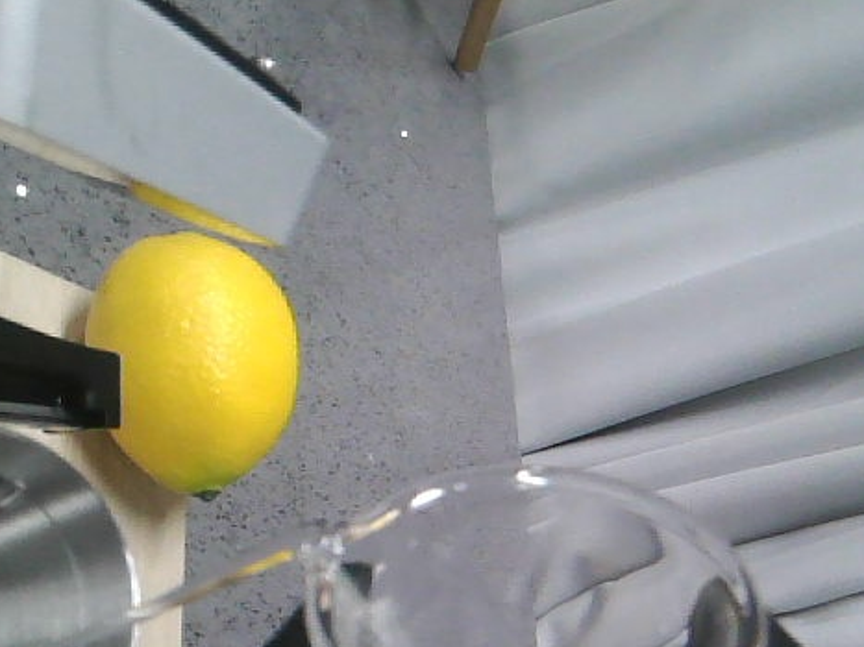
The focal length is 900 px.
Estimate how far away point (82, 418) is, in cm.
21.3
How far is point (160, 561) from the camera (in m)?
0.313
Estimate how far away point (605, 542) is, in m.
0.123
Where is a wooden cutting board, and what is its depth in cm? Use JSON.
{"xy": [4, 285], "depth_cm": 28.3}
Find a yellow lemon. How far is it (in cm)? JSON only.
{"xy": [197, 318], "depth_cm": 27.7}
